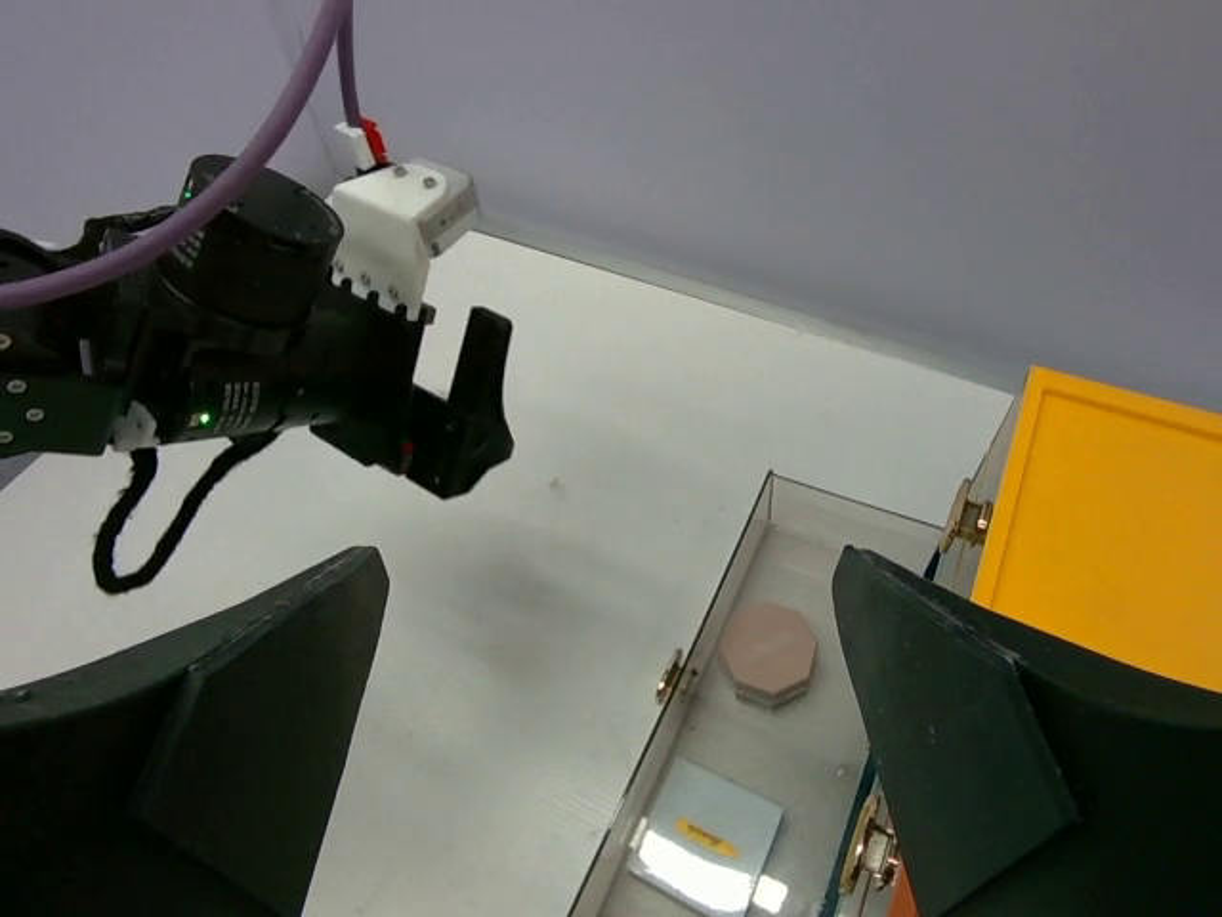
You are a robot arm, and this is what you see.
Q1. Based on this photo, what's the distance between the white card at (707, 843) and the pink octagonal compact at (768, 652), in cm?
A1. roughly 12.7cm

